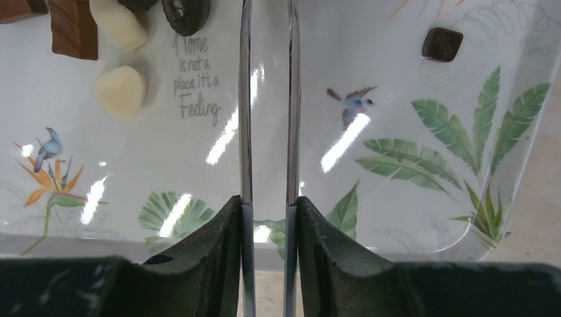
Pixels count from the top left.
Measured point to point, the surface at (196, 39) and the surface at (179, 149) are 76mm apart.
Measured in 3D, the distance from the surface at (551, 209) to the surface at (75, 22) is 347mm.
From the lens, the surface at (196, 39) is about 182mm away.
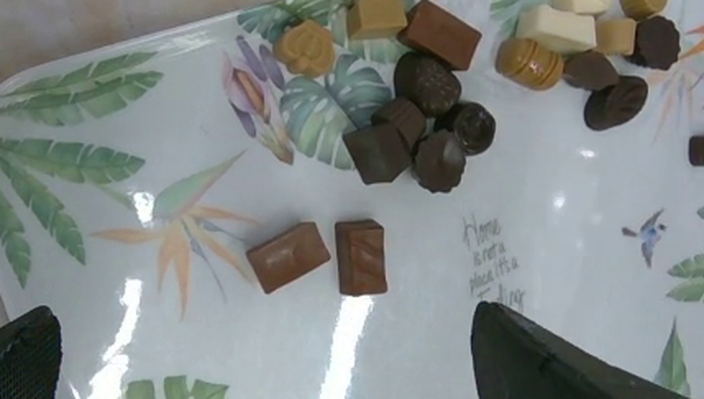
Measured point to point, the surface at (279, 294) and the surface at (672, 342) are 248mm apart.
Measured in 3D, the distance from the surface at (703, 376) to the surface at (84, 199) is 380mm.
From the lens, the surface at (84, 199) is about 306mm away.
